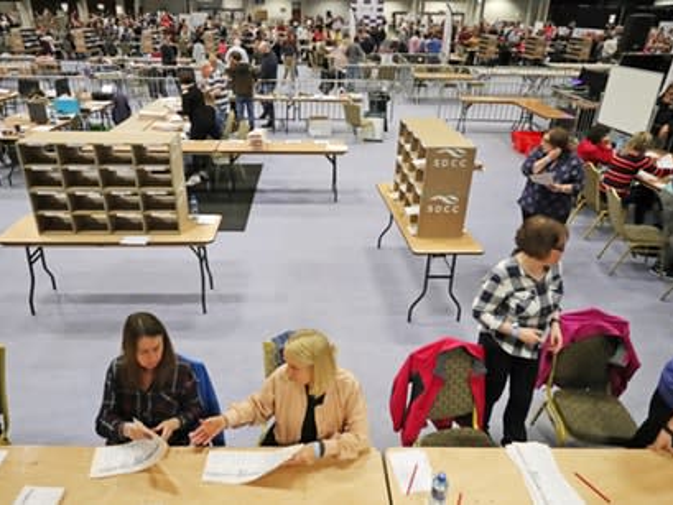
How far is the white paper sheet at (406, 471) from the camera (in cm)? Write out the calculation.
Edge pixels: (408, 448), (408, 495)
Actual span ≈ 19.3 cm
Span in pixels = 495 − 448 = 47 px
Focal length ≈ 520 px
Depth = focal length × actual span / span in pixels = 520 × 19.3 / 47 = 213.5 cm
